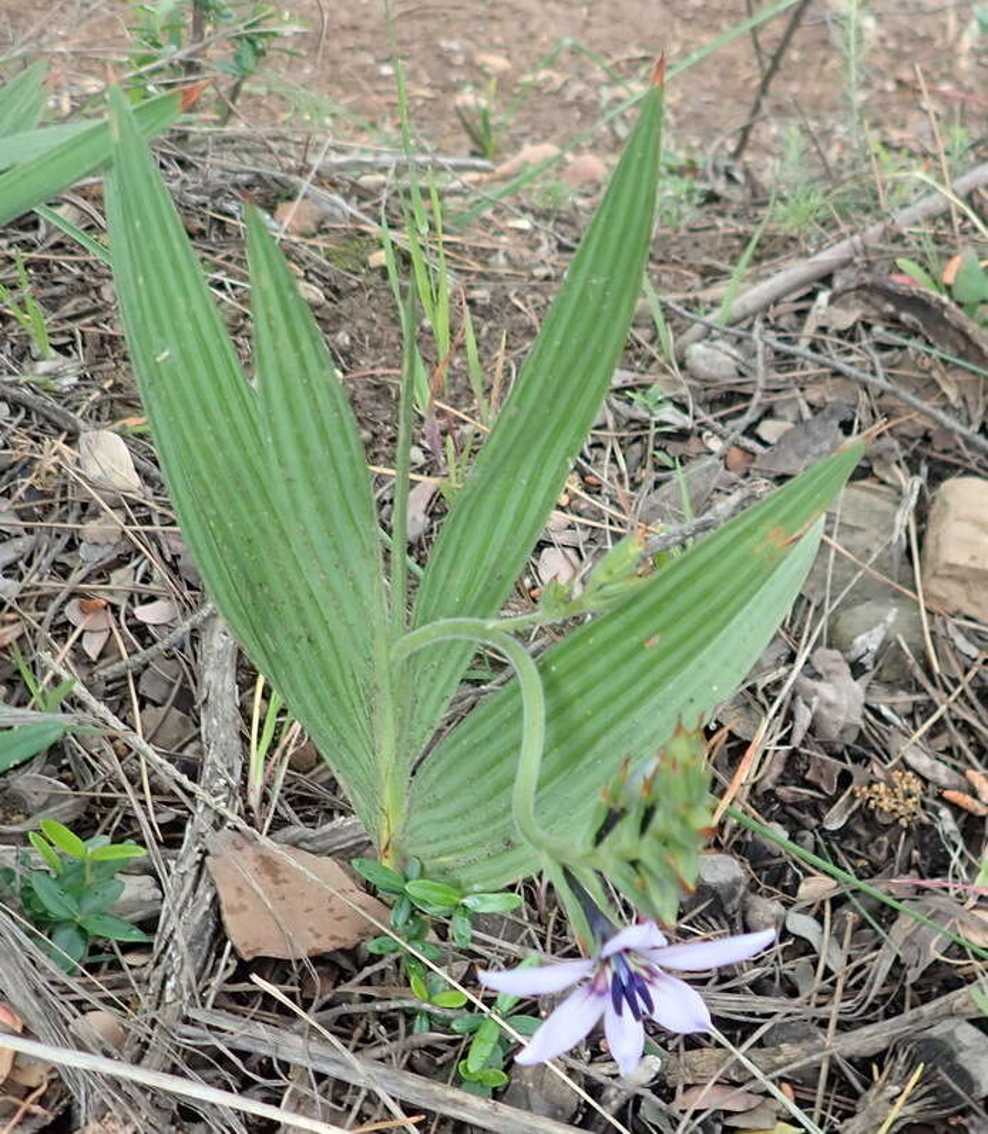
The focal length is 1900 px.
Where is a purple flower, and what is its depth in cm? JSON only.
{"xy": [625, 991], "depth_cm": 31.2}
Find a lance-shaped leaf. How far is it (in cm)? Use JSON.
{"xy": [255, 467], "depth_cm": 35.8}
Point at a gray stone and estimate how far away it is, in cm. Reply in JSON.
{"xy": [880, 633], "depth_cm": 46.5}
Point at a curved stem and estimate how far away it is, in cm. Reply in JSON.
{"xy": [528, 714], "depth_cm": 32.2}
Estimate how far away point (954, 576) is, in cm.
46.9
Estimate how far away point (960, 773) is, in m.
0.444
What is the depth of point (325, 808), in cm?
40.4
